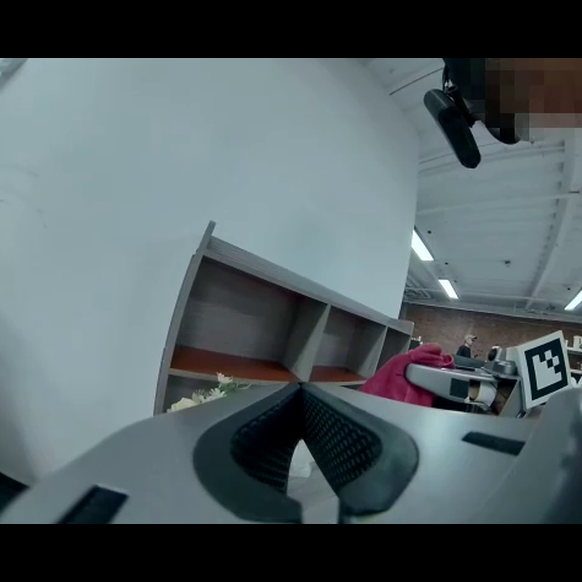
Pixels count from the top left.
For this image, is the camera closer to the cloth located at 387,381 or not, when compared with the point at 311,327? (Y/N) Y
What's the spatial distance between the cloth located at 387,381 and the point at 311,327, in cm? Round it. 27cm
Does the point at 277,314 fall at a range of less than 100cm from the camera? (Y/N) Y
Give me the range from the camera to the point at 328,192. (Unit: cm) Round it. 60cm
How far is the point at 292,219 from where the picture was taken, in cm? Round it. 53cm
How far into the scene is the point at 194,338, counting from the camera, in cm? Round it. 42cm
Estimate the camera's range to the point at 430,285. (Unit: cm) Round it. 405cm
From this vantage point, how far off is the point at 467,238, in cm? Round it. 202cm
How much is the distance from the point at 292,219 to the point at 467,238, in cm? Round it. 307cm
